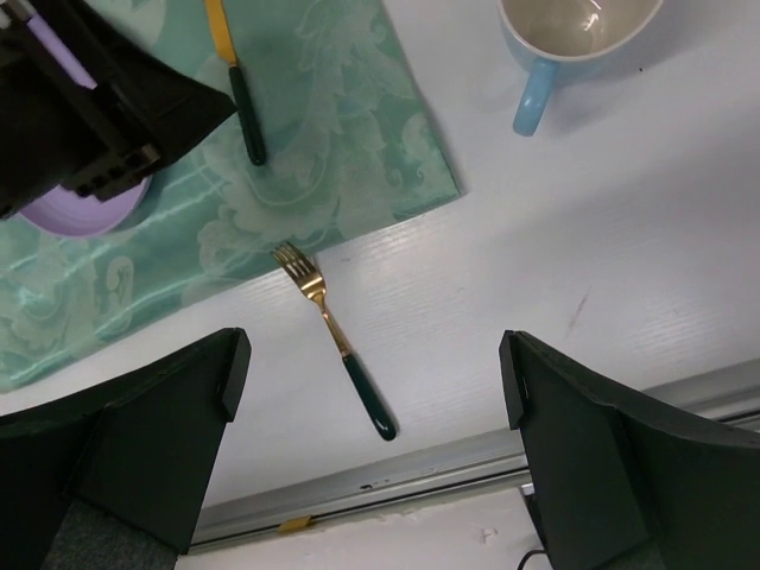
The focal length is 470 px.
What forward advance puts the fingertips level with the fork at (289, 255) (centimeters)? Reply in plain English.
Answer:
Counting only the direction the gripper points, the fork at (289, 255) is ahead of the jaw tips by 18 centimeters.
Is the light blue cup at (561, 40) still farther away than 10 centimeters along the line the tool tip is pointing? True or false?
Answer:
True.
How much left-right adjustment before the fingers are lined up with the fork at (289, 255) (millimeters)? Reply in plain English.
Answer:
The horizontal offset in the image from the tool tip to the fork at (289, 255) is 80 millimeters left.
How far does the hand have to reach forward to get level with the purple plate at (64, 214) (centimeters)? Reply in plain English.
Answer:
In the pointing direction, the distance still to close between the jaws and the purple plate at (64, 214) is 26 centimeters.
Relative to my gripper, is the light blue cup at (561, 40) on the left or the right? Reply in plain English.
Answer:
Relative to the end effector, the light blue cup at (561, 40) falls on the right.
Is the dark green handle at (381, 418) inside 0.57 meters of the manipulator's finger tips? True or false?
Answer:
True.
